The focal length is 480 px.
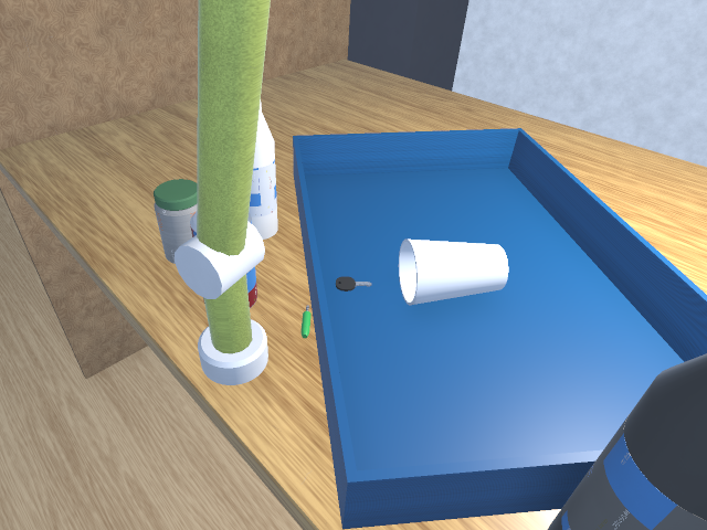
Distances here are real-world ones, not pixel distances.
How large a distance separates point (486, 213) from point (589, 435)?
387mm

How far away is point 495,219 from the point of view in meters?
0.759

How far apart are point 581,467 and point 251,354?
0.294 metres

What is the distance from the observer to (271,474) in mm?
411

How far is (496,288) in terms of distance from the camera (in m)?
0.582

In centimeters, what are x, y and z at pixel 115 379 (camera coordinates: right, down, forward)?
(-66.9, 32.1, 127.8)

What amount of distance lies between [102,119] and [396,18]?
2.996ft

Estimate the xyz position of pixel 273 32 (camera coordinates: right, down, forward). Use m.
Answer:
(-0.207, -0.595, 1.205)

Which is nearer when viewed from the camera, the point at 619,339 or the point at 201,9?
the point at 201,9

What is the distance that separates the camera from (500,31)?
2546mm

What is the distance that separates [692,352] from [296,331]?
1.385ft

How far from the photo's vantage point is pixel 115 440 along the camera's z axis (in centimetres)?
113.8

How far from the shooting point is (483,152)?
2.863ft

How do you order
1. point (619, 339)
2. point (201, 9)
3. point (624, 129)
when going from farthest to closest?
1. point (624, 129)
2. point (619, 339)
3. point (201, 9)

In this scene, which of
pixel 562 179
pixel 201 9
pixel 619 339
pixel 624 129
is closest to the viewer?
pixel 201 9

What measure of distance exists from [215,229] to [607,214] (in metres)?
0.523

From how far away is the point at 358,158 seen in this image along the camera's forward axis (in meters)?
0.836

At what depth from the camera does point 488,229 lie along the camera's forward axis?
0.736m

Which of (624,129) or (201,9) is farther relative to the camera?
(624,129)

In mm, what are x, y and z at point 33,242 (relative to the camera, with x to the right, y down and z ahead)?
(-709, -50, 992)

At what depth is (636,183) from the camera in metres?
0.883

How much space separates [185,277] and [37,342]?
126.3 centimetres
